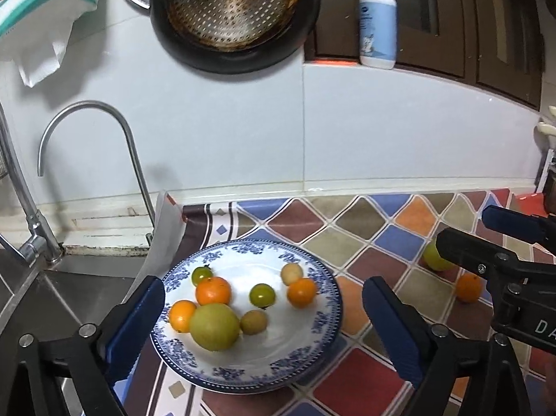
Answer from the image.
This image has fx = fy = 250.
Question: Report the point-to-point distance between the small orange at pixel (301, 292) and the soap bottle at pixel (377, 11).
Answer: Around 16.0 in.

Question: Quick check: width of the small orange at pixel (301, 292)?
Answer: Maybe 1.4 in.

Question: From where this photo was taken, how far away is the small orange at pixel (301, 292)?
Answer: 10.2 in or so.

